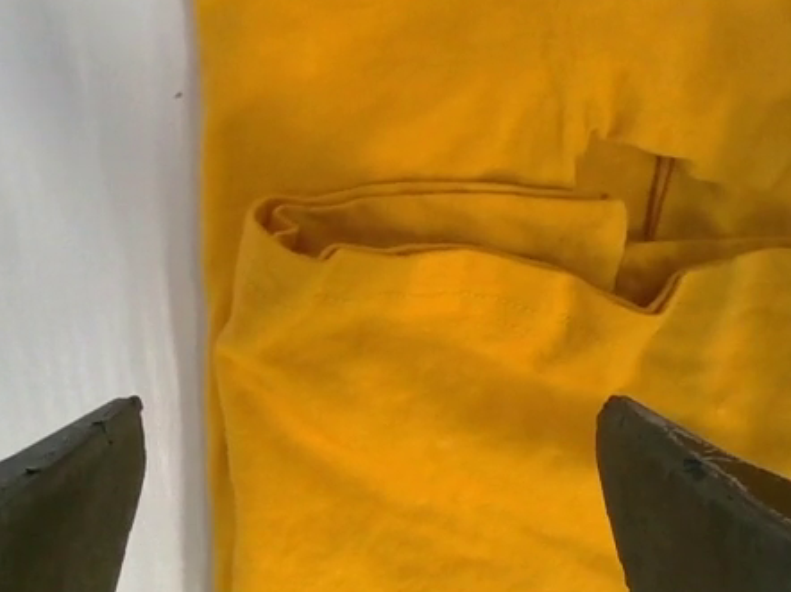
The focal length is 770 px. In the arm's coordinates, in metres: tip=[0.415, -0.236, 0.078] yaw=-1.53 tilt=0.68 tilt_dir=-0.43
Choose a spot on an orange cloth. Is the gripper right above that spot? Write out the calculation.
Orange cloth: pixel (559, 88)
Where the gripper would land: (305, 343)
Error right in the picture: about 0.070 m
Error up in the picture: about 0.061 m
Picture right, in the arm's axes = (cos(yaw), sin(yaw)) = (cos(-1.53), sin(-1.53)) = (0.041, -0.999)
Picture up, in the arm's axes = (-sin(yaw), cos(yaw)) = (0.999, 0.041)
Move = error right * picture right + error up * picture up = 0.070 * (0.041, -0.999) + 0.061 * (0.999, 0.041) = (0.064, -0.067) m
Goal = tip + move = (0.415, -0.236) + (0.064, -0.067) = (0.479, -0.303) m
Distance to move = sqrt(0.064^2 + (-0.067)^2) = 0.093 m
Lined up (within 0.02 m)? 0.093 >= 0.02, so no
